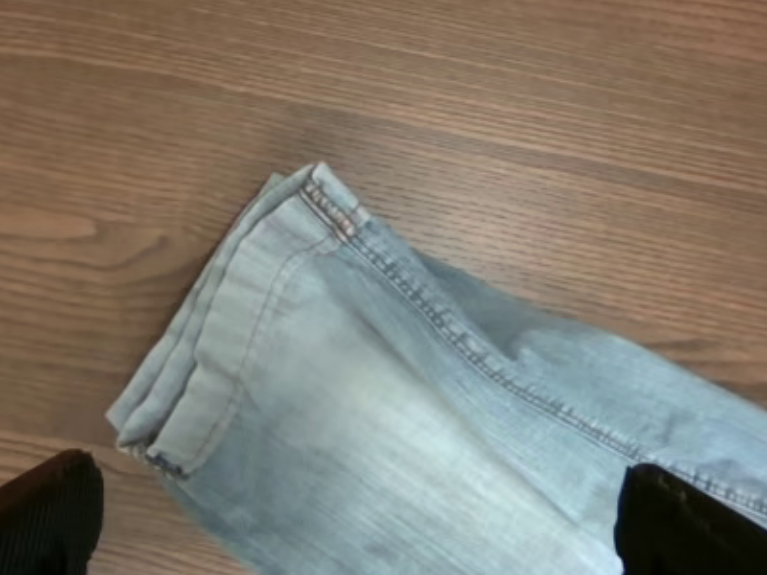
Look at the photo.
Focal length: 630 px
<question>what depth is the denim at
A. 34.6cm
B. 230.3cm
C. 122.5cm
D. 65.1cm</question>
<answer>A</answer>
<question>Where does the denim sit, left or right, with respect to the gripper?
A. right
B. left</question>
<answer>A</answer>
